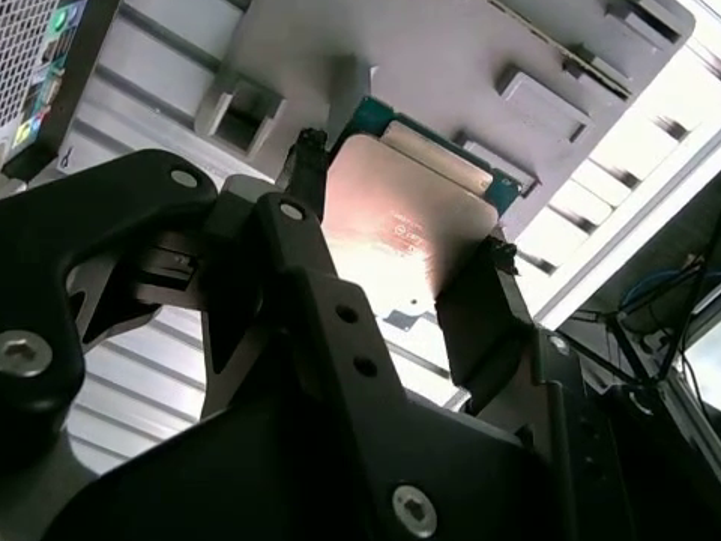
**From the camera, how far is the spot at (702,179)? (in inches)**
15.2

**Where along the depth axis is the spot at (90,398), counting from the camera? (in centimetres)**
49.7

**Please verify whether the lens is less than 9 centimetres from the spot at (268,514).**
Yep

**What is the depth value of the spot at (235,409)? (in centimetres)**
7.4

